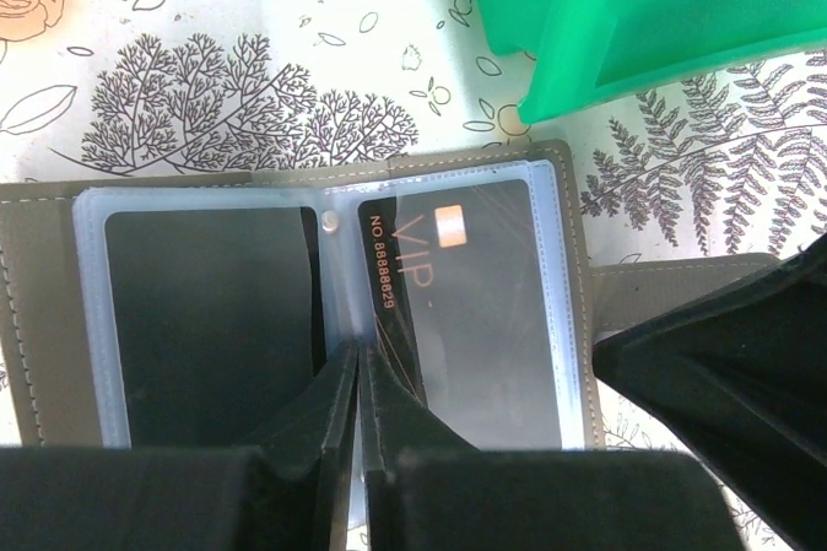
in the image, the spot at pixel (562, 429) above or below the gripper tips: below
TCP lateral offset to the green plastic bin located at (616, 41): right by 6.1 cm
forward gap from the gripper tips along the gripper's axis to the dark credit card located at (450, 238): 2.6 cm
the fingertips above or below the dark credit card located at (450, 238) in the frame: below
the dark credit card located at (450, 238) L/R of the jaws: right
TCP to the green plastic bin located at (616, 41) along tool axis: 4.2 cm
